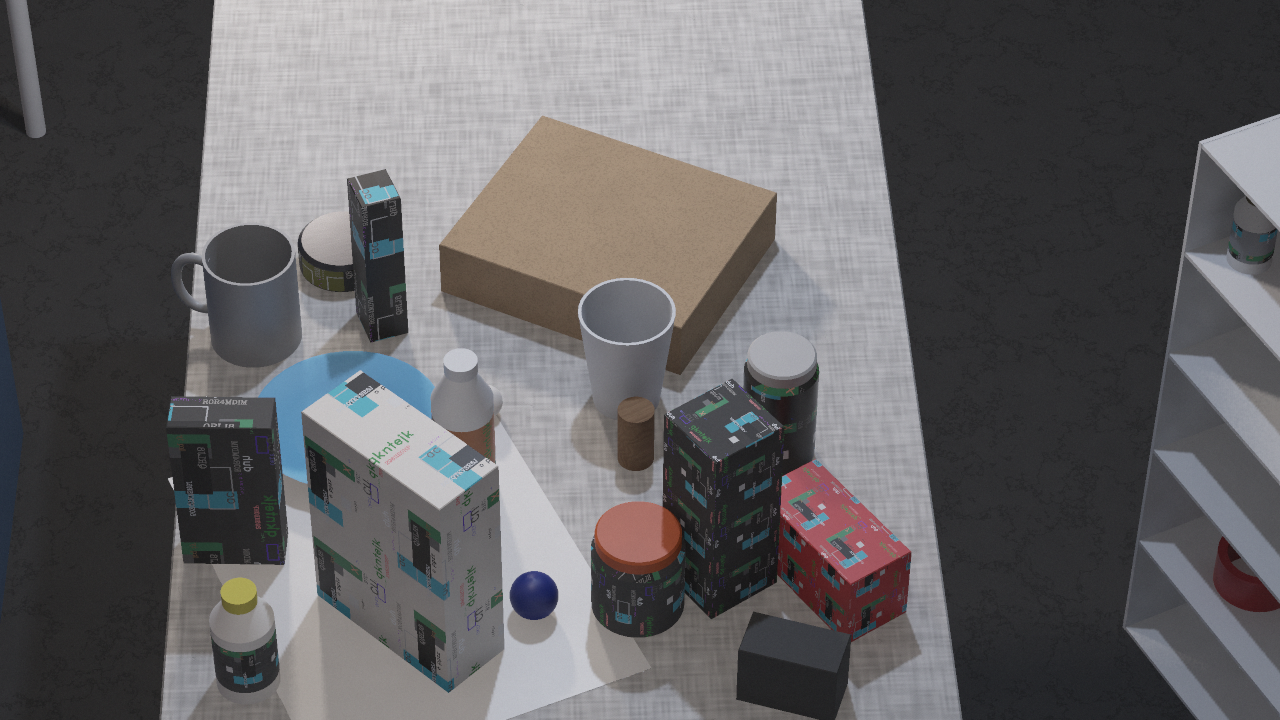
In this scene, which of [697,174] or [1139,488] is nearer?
[697,174]

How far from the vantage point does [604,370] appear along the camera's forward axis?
3132 mm

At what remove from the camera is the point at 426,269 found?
3.327 metres

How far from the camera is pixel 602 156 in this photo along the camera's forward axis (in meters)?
3.353

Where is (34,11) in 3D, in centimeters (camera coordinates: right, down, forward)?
(-89.0, -51.2, 506.6)

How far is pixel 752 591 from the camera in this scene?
9.918ft

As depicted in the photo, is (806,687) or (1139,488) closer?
(806,687)

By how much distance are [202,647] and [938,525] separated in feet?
5.101

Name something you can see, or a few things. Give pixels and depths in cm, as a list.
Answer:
- jar (786,390): 305.3 cm

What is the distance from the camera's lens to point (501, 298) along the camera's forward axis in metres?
3.271

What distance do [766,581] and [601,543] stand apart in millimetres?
173

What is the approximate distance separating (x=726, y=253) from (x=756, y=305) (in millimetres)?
69

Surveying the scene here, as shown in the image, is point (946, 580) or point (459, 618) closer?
point (459, 618)

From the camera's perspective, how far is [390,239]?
317.3 centimetres

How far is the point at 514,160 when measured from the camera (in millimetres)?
3348

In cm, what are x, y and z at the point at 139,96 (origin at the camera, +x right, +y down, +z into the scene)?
(-71.5, -37.7, 492.9)

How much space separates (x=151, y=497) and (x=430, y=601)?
155.2 cm

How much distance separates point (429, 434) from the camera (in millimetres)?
2846
